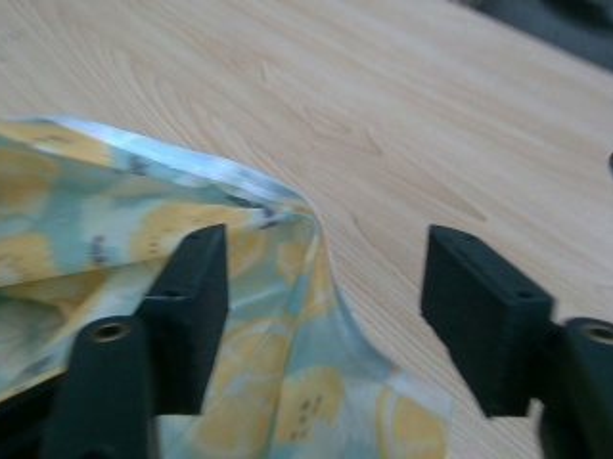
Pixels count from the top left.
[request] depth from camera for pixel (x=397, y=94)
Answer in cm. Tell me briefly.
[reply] From where the picture was taken, pixel (x=397, y=94) is about 29.0 cm away.
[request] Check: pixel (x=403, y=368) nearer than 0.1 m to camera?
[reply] no
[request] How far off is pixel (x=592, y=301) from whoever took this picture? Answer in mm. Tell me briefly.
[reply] Pixel (x=592, y=301) has a depth from the camera of 215 mm.
